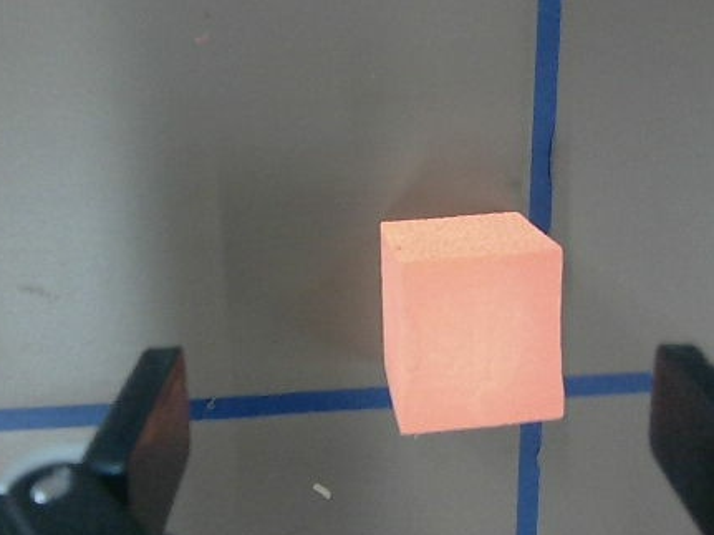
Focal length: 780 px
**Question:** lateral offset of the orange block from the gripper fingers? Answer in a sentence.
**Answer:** To line the gripper up with the orange block, it needs to move 0.026 m to the right.

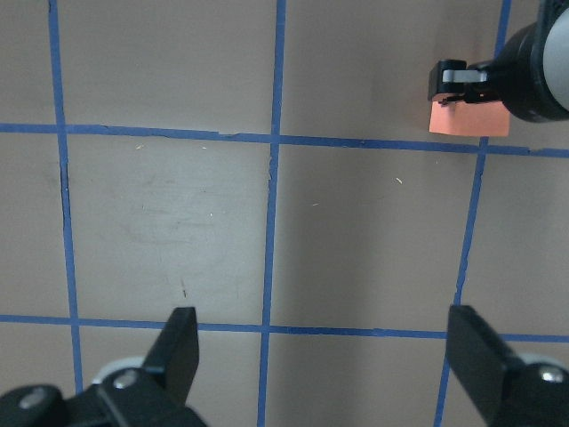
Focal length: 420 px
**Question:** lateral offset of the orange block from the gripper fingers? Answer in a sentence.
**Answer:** To line the gripper up with the orange block, it needs to move 0.155 m to the right.

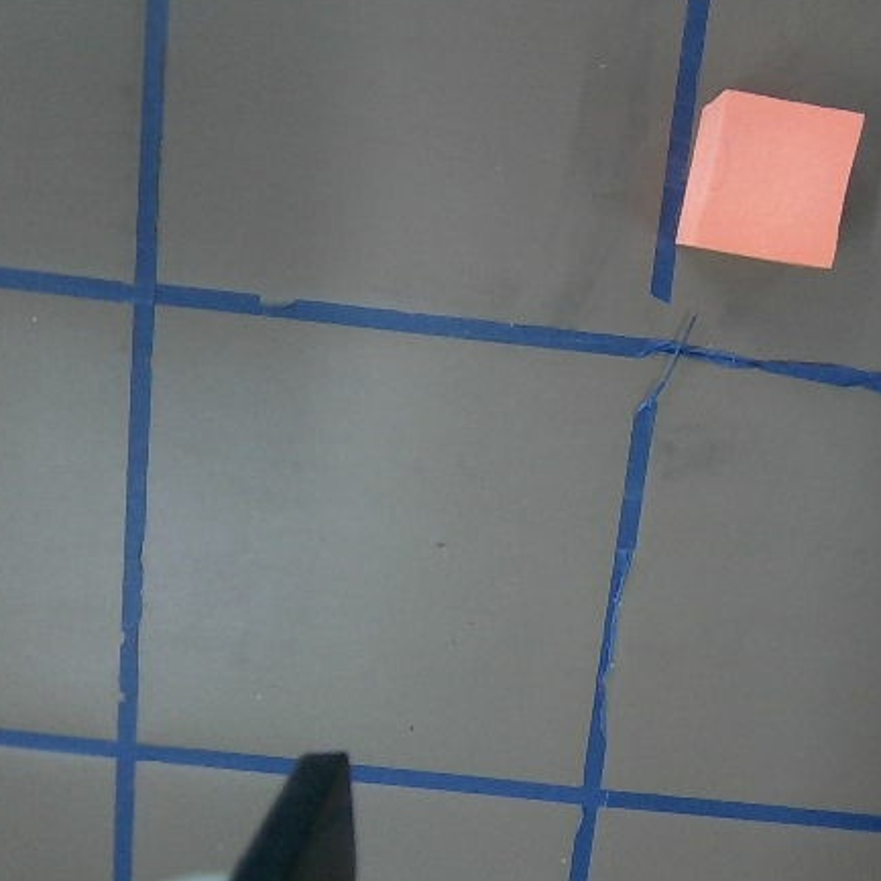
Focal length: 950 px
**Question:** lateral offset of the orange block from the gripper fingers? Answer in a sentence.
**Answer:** To line the gripper up with the orange block, it needs to move 0.071 m to the right.

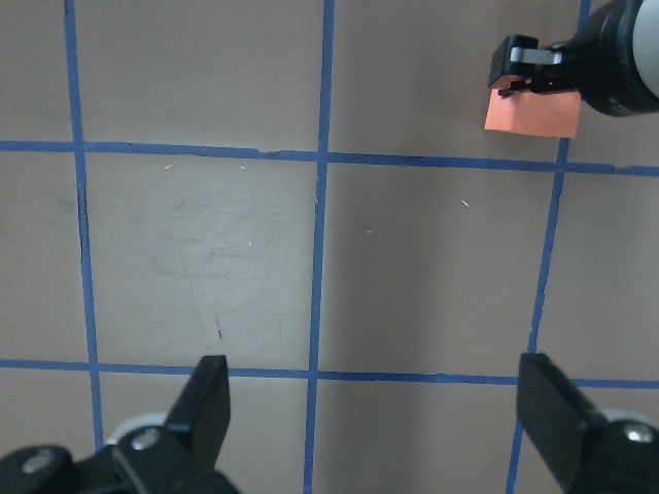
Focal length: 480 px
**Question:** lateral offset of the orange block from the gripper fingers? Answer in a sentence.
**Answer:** To line the gripper up with the orange block, it needs to move 0.163 m to the right.

